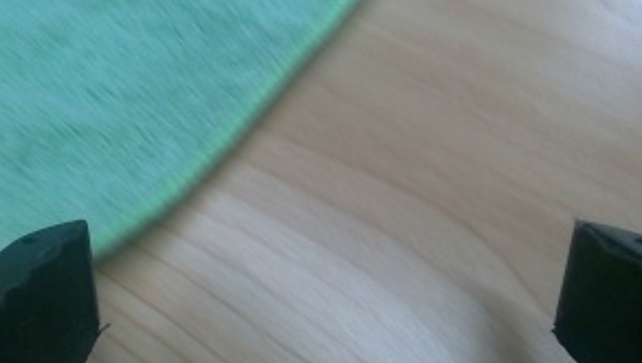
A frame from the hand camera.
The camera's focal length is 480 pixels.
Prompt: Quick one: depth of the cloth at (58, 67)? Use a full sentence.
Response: The cloth at (58, 67) sits 5.8 in from the camera.

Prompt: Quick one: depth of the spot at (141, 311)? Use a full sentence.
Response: The spot at (141, 311) sits 4.3 in from the camera.

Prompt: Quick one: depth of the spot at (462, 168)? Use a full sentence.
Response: The spot at (462, 168) sits 5.2 in from the camera.

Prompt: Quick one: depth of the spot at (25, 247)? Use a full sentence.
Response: The spot at (25, 247) sits 2.8 in from the camera.

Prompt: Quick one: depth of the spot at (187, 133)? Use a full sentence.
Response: The spot at (187, 133) sits 5.3 in from the camera.

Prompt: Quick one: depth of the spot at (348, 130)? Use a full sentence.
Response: The spot at (348, 130) sits 5.4 in from the camera.

